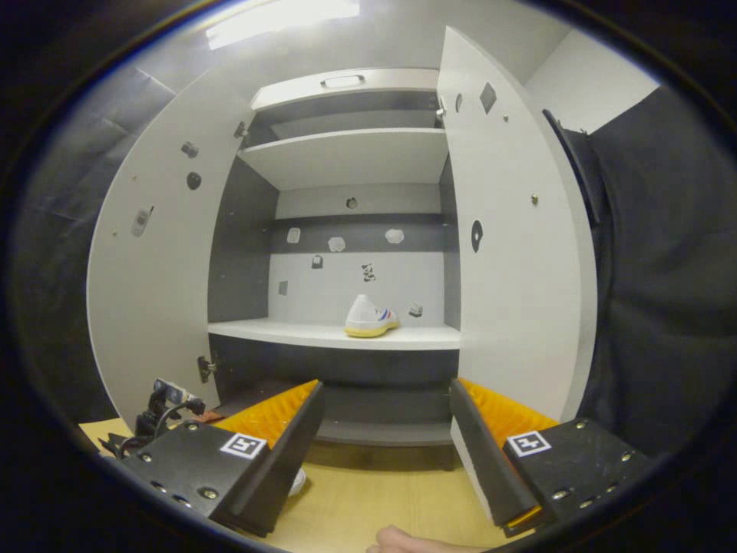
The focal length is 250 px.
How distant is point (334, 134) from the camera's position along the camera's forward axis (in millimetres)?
456

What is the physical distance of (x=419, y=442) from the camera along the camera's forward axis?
1.034 ft

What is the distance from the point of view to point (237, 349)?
19.99 inches

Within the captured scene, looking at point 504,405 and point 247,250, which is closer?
point 504,405

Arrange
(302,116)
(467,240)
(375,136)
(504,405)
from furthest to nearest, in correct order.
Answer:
1. (302,116)
2. (375,136)
3. (467,240)
4. (504,405)

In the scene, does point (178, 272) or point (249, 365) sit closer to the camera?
point (178, 272)

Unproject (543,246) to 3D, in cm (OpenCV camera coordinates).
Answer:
(11.8, -2.4, 13.6)

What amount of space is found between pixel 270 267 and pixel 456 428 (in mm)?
673

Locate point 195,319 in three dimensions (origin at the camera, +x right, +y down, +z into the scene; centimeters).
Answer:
(-32.5, 8.8, 37.2)

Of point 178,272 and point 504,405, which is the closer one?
point 504,405

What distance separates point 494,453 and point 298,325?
53.4 cm

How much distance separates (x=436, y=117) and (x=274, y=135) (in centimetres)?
48.3

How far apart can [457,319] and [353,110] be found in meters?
0.65

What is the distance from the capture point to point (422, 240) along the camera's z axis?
0.67m

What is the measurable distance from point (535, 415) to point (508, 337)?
0.399 feet

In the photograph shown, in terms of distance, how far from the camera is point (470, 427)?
3.66 inches

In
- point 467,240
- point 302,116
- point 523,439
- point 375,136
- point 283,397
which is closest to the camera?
point 523,439

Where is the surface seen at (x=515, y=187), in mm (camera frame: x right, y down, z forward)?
(121, -87, 168)

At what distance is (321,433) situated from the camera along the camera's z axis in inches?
13.73

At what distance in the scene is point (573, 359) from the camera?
9.5cm

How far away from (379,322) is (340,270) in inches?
12.87

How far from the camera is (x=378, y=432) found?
0.36m

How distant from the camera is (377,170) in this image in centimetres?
62.2
